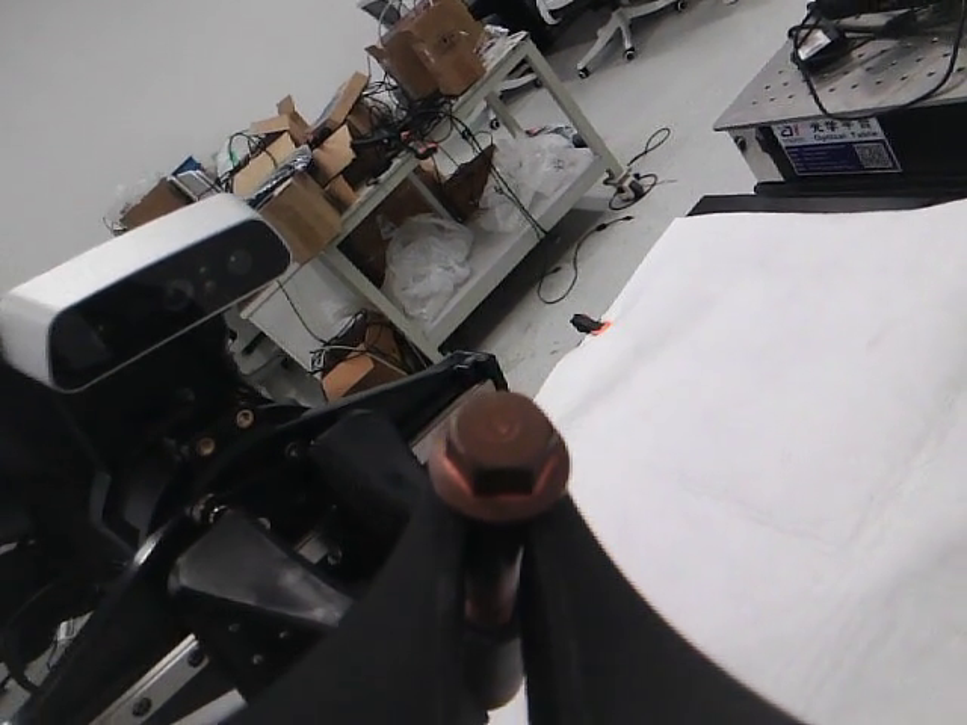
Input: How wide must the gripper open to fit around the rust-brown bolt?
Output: 0.02 m.
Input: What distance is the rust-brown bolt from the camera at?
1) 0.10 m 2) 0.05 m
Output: 1) 0.10 m
